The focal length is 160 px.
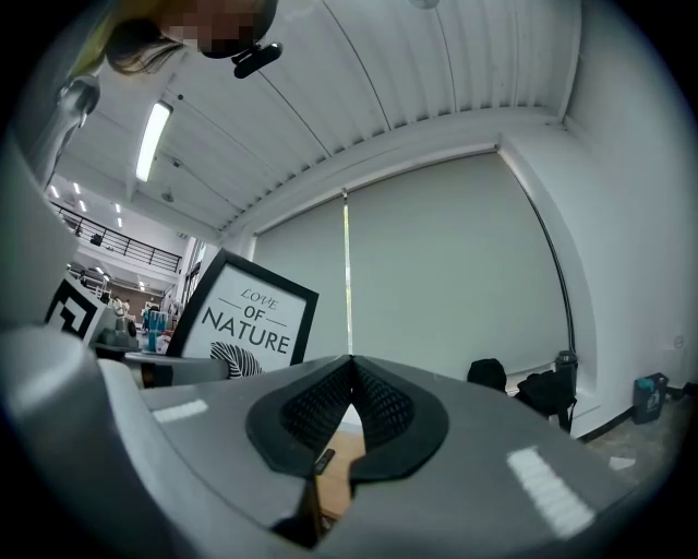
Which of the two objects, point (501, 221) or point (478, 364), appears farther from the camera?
point (501, 221)

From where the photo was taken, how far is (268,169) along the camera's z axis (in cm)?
174.9

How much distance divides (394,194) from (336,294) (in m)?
1.105

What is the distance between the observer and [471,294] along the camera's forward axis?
997 mm

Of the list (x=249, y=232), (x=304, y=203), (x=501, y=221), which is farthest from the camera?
(x=249, y=232)

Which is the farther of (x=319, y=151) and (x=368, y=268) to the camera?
(x=319, y=151)

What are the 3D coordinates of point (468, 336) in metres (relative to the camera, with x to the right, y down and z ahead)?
(0.791, 0.428, 0.935)

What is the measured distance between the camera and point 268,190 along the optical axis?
2.078 m

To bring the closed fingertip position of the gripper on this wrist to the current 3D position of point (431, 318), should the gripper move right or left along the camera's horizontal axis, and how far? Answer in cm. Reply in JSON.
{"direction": "right", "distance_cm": 57.7}

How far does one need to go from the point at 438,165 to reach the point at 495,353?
5.583ft

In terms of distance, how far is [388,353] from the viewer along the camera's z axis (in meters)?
1.140

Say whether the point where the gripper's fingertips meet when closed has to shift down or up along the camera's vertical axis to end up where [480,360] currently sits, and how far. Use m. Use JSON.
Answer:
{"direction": "down", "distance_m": 0.486}

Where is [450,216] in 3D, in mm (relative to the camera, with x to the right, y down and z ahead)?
(823, -465, 1200)

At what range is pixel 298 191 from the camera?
6.232ft

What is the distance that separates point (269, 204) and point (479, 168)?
2.509m

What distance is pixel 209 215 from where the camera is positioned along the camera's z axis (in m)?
2.327

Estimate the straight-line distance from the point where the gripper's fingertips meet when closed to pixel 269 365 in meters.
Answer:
0.140

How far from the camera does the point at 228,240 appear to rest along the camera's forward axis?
8.681 feet

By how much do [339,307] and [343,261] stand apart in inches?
16.84

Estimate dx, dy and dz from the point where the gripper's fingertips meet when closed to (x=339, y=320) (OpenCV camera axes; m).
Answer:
(-0.089, 0.354, 1.287)

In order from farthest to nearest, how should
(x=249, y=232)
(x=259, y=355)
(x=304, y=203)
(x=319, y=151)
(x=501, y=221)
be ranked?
(x=249, y=232) > (x=304, y=203) > (x=319, y=151) > (x=501, y=221) > (x=259, y=355)

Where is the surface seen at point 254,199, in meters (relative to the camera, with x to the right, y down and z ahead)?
(-1.469, -1.131, 2.196)

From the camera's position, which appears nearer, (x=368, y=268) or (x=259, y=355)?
(x=259, y=355)

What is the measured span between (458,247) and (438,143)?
42.12 inches

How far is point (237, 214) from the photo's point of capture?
8.031ft

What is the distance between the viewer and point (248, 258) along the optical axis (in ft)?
7.622

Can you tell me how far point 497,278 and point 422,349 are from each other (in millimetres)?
734
